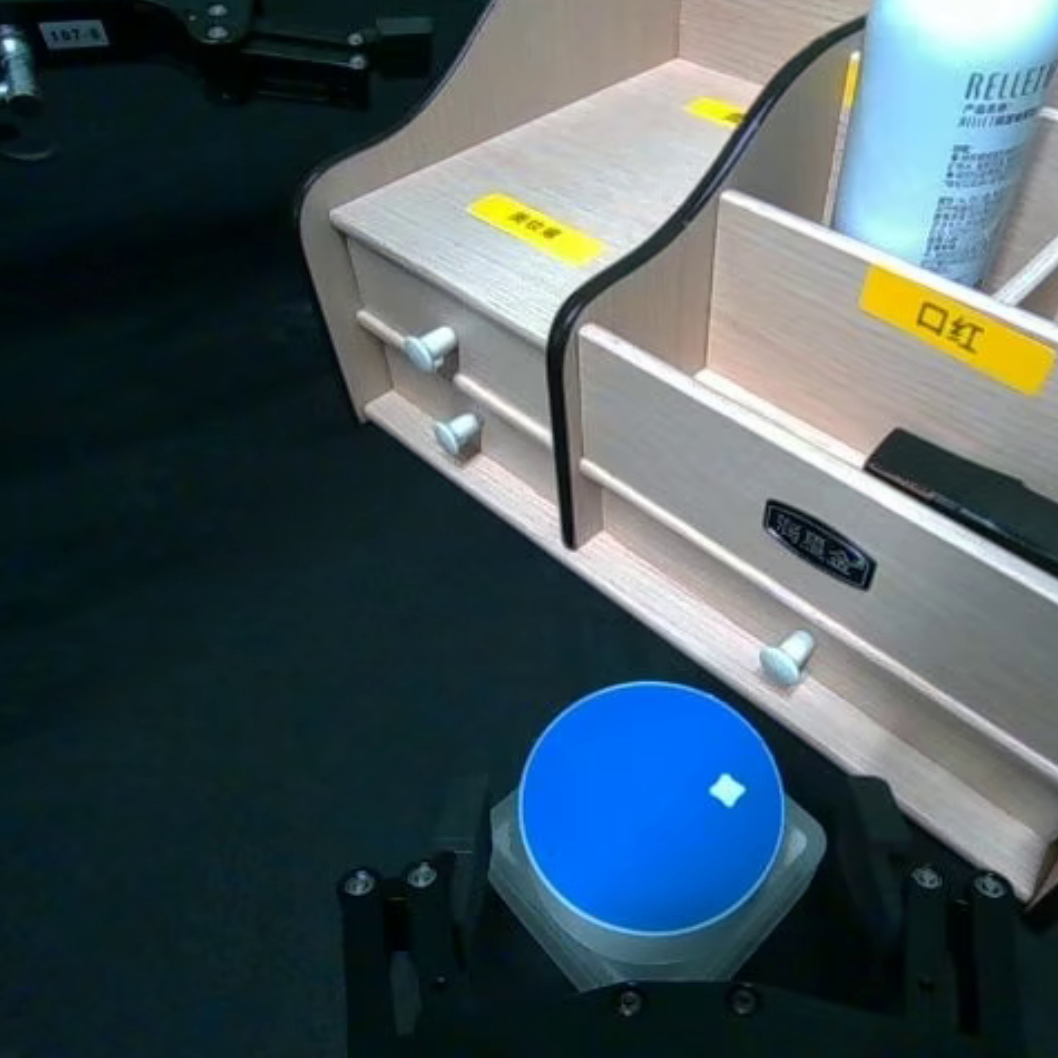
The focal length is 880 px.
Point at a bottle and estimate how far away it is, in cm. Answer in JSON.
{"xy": [956, 61], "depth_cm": 18.6}
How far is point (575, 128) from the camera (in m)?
0.316
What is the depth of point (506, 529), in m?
0.296
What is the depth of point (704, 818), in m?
0.172
